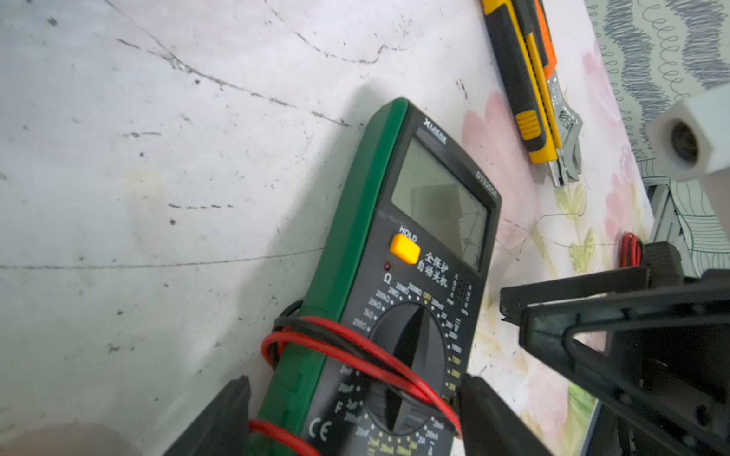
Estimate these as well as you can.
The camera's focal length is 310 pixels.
The estimated depth of the surface at (277, 192) from the camera is 13.1 cm.
In camera coordinates, the surface at (303, 431) has a depth of 9.6 cm.
Of the surface at (617, 74) and the surface at (197, 194), the more remote from the camera is the surface at (617, 74).
From the lens, the surface at (273, 287) is about 12.8 cm away.
The surface at (161, 119) is at a depth of 10.8 cm.
The camera is separated from the surface at (86, 227) by 9.5 cm.
